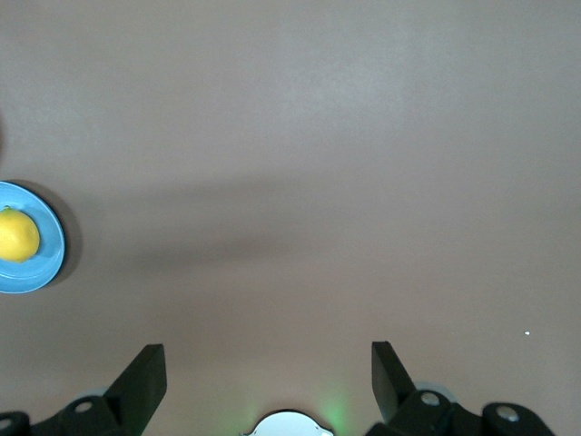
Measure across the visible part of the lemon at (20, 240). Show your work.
Actual size: about 8.1 cm
Endpoints: (20, 212), (20, 262)
Size in pixels = 262 - 212 = 50 px
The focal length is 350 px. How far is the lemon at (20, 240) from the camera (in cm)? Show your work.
Depth = focal length * actual size / size in pixels = 350 * 8.1 / 50 = 56.7 cm
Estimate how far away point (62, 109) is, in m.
0.557
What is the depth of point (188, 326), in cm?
65.1
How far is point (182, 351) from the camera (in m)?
0.664
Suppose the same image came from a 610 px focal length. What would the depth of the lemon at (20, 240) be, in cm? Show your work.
Depth = focal length * actual size / size in pixels = 610 * 8.1 / 50 = 98.8 cm
